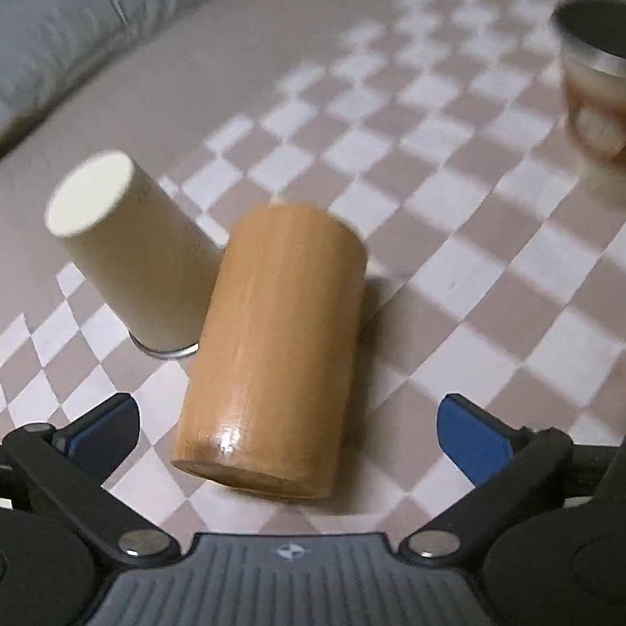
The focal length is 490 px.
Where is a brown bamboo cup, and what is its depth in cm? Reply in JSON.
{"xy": [262, 415], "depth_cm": 17.4}
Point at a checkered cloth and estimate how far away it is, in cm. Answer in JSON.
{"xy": [526, 296], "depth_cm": 22.9}
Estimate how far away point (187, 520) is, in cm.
22.2
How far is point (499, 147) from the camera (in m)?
0.286
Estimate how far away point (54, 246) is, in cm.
50.7
